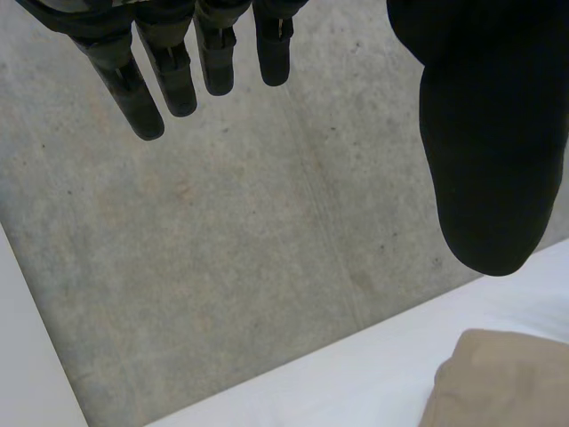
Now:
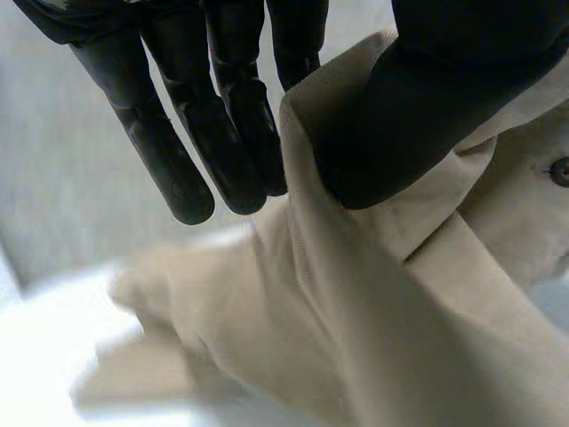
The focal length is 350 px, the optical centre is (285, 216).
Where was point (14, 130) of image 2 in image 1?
[96, 286]
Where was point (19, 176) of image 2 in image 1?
[98, 329]
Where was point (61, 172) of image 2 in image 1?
[138, 320]
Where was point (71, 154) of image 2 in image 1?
[147, 302]
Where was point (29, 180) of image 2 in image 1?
[108, 331]
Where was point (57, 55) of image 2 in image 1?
[135, 215]
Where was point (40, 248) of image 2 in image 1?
[116, 398]
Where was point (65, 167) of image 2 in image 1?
[141, 315]
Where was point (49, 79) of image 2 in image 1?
[128, 237]
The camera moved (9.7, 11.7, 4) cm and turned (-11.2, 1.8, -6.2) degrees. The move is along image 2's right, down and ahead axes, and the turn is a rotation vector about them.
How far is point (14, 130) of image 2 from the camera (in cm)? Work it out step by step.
Same point in image 1: (96, 286)
Lens distortion: small
Without the rotation = (96, 286) rotated by (11.2, -1.8, 6.2) degrees = (82, 196)
Disparity in x = 82 − 14 = 68 px
Pixels from centre = 82 − 285 = -203 px
Depth = (focal length × move right − pixels from centre × move ahead) / disparity = (350 × 9.7 − (-203) × 4) / 68 = (3395 − (-812)) / 68 = 4207 / 68 = 61.9 cm
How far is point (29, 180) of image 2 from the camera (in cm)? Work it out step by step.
Same point in image 1: (108, 331)
Lens distortion: small
Without the rotation = (108, 331) rotated by (11.2, -1.8, 6.2) degrees = (94, 241)
Disparity in x = 94 − 29 = 65 px
Pixels from centre = 94 − 285 = -191 px
Depth = (focal length × move right − pixels from centre × move ahead) / disparity = (350 × 9.7 − (-191) × 4) / 65 = (3395 − (-764)) / 65 = 4159 / 65 = 64.0 cm
